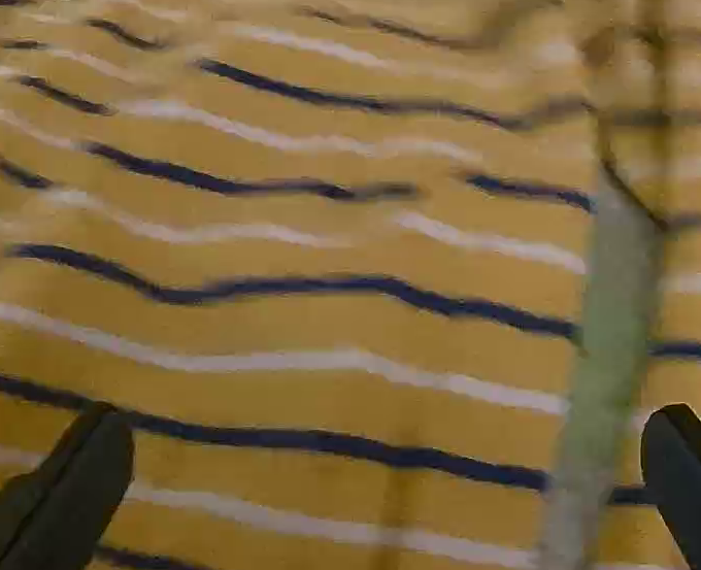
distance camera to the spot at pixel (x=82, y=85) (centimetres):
22.5
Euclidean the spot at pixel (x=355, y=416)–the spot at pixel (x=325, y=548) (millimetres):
36
